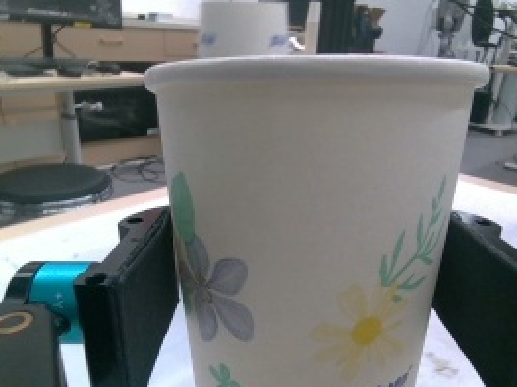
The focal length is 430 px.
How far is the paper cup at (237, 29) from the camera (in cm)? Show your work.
Real span ≈ 5.1 cm
Edge pixels: (201, 29), (287, 29)
Span in the image = 287 - 201 = 86 px
Distance = focal length * real span / span in the image = 430 * 5.1 / 86 = 25.5 cm
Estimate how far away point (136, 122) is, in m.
2.700
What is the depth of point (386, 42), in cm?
430.6
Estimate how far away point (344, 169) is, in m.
0.060
